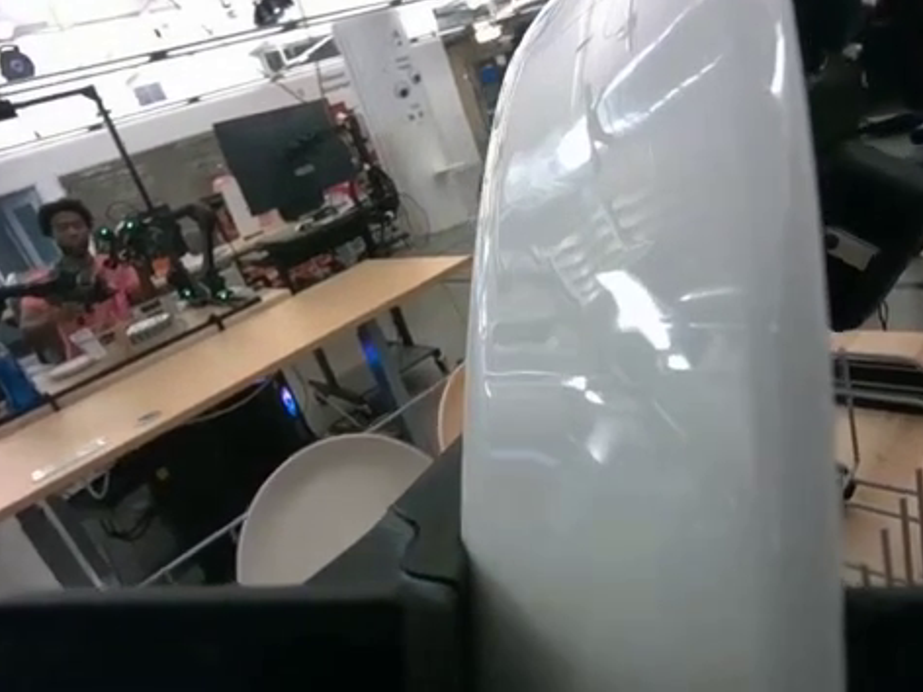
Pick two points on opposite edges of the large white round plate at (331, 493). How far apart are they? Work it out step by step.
Actual span ≈ 16.3 cm
Opposite edges: (237, 576), (392, 438)
Span in pixels = √((392 − 237)² + (576 − 438)²) = 208 px
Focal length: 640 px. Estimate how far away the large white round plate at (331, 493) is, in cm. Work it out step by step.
Distance = focal length × actual span ÷ span in pixels = 640 × 16.3 ÷ 208 = 50.2 cm
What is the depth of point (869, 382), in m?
0.716
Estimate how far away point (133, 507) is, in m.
2.077
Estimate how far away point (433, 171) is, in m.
5.561
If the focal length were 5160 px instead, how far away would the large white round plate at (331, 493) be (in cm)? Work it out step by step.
Distance = focal length × actual span ÷ span in pixels = 5160 × 16.3 ÷ 208 = 404.4 cm
